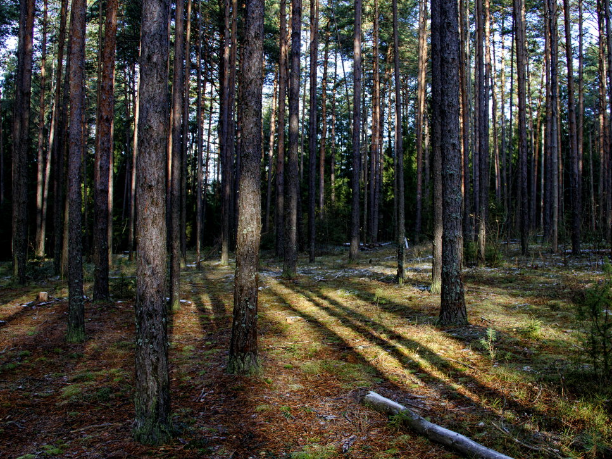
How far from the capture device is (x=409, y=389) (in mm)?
4426

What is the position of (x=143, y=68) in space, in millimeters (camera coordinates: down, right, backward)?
(-1394, -1401, -3556)

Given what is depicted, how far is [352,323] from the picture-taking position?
730 cm

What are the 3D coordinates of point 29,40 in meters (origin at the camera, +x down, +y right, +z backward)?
(-5.25, -7.66, -11.52)

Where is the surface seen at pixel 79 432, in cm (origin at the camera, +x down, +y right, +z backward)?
(183, -204, -377)

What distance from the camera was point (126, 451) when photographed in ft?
11.2

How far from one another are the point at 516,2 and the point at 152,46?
13.5m

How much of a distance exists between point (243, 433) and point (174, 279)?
206 inches

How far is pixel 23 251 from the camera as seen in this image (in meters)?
12.2

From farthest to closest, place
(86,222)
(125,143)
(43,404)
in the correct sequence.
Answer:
(125,143), (86,222), (43,404)

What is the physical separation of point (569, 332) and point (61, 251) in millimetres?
16570

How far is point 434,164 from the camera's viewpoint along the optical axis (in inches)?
305

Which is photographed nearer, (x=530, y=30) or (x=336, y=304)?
(x=336, y=304)

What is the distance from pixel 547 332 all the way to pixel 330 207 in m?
20.2

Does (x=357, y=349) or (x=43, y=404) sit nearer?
(x=43, y=404)

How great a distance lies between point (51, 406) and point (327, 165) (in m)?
32.8

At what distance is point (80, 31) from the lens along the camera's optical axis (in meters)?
6.75

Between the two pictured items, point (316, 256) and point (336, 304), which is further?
point (316, 256)

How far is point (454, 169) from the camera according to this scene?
6.60 meters

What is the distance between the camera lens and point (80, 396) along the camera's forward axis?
182 inches

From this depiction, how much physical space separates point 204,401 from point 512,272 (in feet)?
31.4

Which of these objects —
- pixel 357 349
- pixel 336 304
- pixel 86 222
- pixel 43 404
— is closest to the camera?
pixel 43 404

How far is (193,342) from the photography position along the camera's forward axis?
21.8 feet
